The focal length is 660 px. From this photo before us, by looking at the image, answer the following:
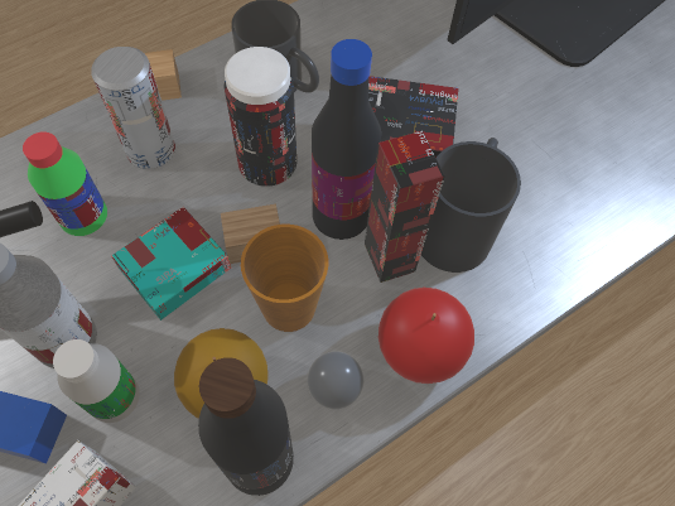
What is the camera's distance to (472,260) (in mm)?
634

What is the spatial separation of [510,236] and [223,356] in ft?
1.050

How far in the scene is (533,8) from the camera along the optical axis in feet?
2.658

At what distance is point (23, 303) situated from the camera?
0.490 meters

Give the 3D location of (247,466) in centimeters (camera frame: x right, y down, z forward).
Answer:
(-5.8, 13.9, 43.0)

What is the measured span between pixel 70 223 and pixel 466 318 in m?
0.389

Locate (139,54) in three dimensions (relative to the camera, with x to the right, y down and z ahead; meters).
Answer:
(-0.183, -0.183, 0.596)

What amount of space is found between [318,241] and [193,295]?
0.506 ft

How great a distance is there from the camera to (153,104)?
622 millimetres

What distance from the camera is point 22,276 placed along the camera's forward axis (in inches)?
19.07

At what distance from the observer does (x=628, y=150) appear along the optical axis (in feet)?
2.385

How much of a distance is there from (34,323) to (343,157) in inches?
10.96

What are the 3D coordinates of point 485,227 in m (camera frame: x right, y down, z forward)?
(0.129, -0.022, 0.574)

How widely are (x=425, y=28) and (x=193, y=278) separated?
43.2 cm

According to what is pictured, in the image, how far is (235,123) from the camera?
607 mm

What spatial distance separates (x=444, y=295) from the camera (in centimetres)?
56.6

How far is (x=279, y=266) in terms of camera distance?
61.1cm

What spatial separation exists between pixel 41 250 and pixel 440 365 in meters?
0.408
